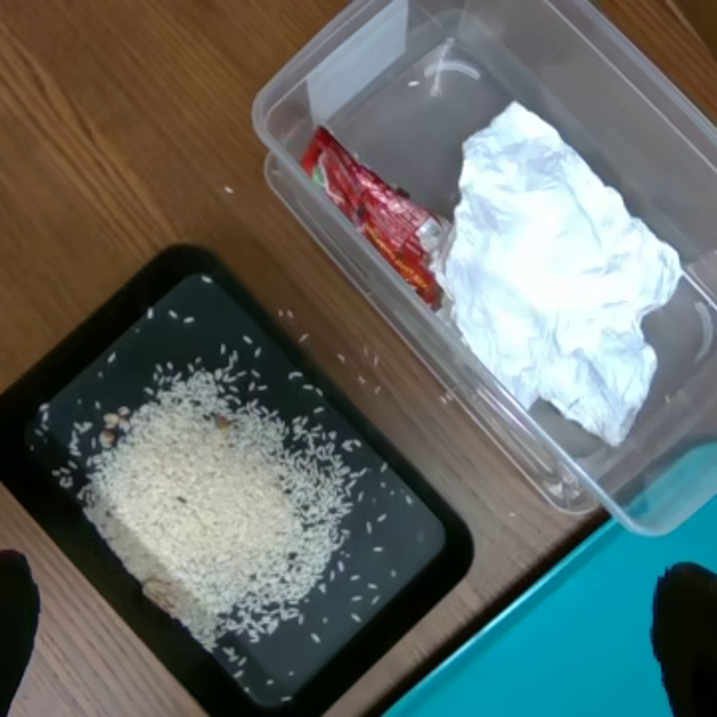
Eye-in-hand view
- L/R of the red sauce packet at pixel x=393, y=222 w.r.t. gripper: right
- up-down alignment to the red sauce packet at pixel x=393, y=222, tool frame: 3.4 centimetres down
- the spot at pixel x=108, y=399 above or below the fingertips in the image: above
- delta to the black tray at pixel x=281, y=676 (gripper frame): 4.3 centimetres to the left, then 29.2 centimetres down, then 21.2 centimetres forward
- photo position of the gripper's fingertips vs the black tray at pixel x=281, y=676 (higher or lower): higher
